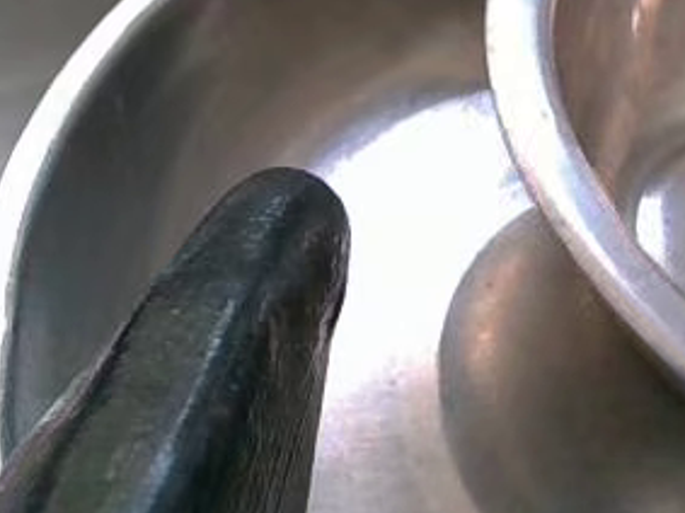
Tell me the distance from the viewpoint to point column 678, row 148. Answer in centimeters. 15.3
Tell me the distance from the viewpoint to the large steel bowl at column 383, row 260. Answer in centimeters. 15.1
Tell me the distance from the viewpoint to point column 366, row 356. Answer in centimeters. 14.2
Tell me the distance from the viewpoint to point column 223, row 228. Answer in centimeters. 8.4
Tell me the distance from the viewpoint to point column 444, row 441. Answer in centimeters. 13.8
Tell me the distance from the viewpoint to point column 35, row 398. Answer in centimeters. 10.6
